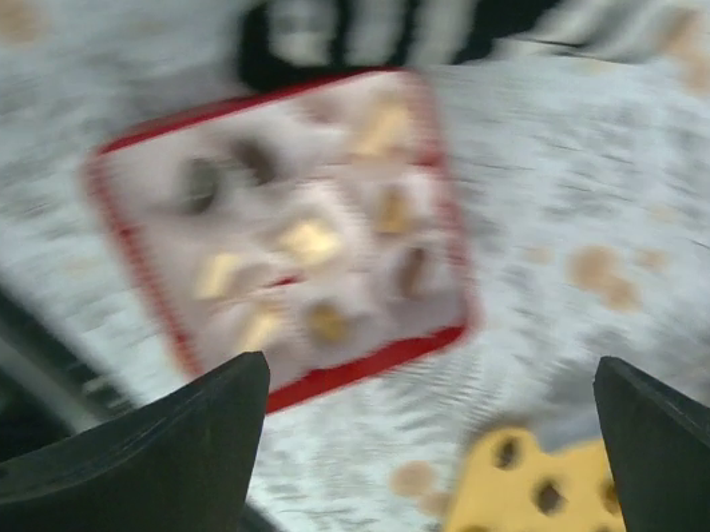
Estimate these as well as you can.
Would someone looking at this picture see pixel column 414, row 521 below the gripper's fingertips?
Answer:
yes
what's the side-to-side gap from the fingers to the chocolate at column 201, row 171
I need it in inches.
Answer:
left: 5.5
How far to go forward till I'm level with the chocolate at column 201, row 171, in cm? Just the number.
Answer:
18.9
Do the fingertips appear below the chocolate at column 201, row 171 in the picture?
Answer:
yes
